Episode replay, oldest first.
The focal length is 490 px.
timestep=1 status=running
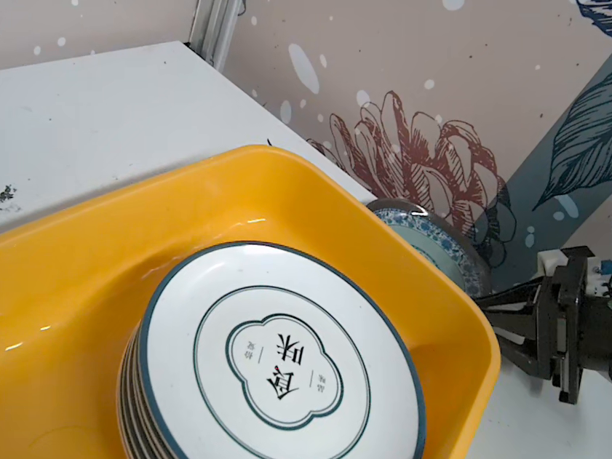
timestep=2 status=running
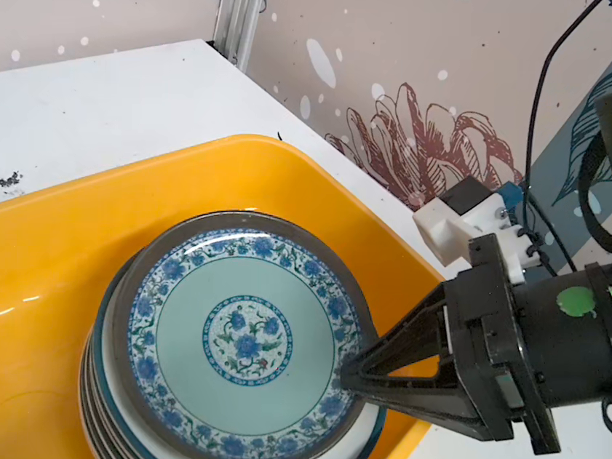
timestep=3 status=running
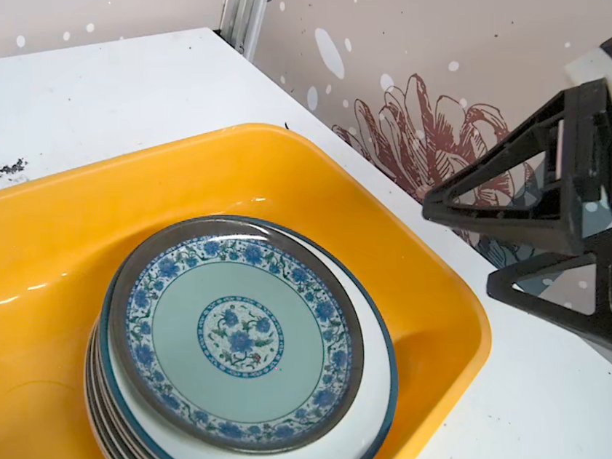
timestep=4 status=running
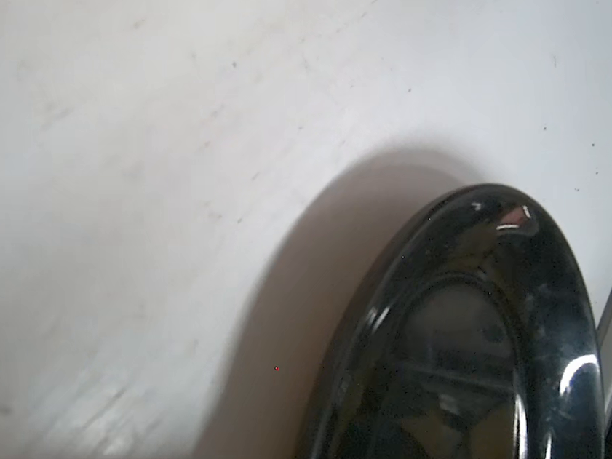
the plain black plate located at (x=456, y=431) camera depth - 6 inches.
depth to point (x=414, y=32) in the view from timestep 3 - 22 inches.
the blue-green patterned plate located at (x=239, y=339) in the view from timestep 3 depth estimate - 12 inches.
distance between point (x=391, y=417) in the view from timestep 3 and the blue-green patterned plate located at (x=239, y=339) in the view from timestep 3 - 4 inches.
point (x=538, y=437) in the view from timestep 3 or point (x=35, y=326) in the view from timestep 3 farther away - Point (x=538, y=437) in the view from timestep 3.
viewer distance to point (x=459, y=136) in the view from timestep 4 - 6 inches.
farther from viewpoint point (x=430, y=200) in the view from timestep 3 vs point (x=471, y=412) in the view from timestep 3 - Point (x=471, y=412) in the view from timestep 3.
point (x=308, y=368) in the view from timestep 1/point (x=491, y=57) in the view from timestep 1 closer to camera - Point (x=308, y=368) in the view from timestep 1.
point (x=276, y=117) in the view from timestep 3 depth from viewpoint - 22 inches.
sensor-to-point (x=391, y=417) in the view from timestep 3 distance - 11 inches.
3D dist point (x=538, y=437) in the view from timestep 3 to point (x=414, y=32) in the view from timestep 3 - 16 inches.
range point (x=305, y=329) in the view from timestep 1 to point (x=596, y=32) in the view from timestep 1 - 15 inches.
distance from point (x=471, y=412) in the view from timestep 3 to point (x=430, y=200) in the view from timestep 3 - 8 inches.
